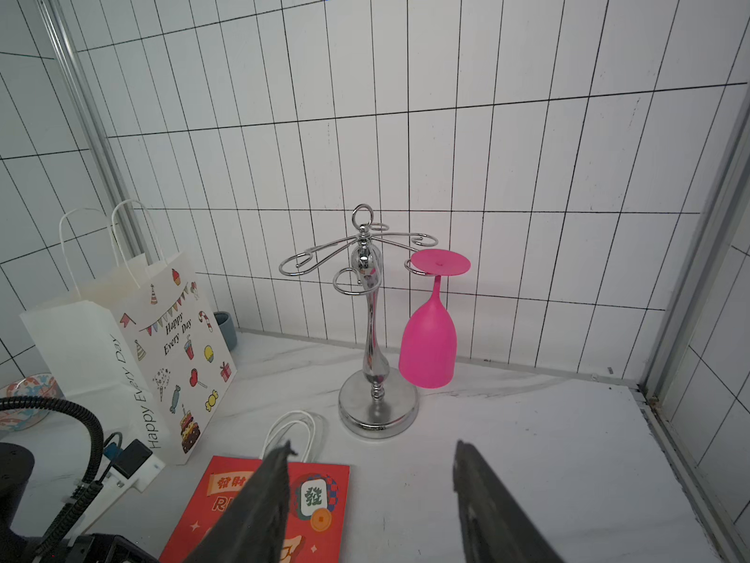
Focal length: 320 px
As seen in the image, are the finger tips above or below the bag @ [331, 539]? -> above
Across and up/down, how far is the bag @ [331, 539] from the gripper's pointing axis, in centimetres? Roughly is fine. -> left by 5 cm, down by 35 cm
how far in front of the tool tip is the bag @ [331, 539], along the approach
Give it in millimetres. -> 156 mm
